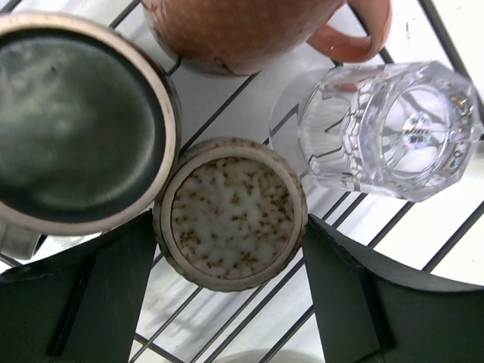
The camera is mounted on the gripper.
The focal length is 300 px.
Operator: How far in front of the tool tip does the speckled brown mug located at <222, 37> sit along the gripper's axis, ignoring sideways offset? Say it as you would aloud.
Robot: Thirteen millimetres.
